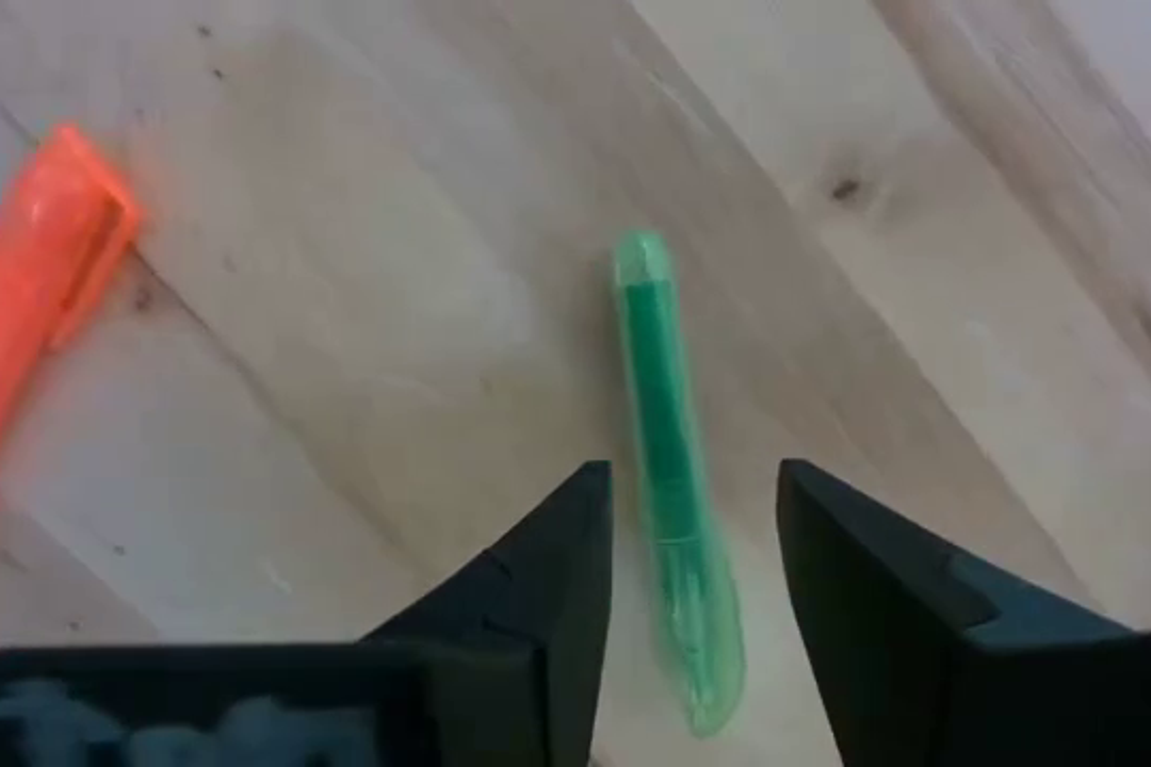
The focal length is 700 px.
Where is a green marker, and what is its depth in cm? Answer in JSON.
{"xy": [700, 610], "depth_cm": 12.2}
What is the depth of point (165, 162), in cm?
11.1
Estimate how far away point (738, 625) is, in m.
0.126
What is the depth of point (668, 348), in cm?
11.7
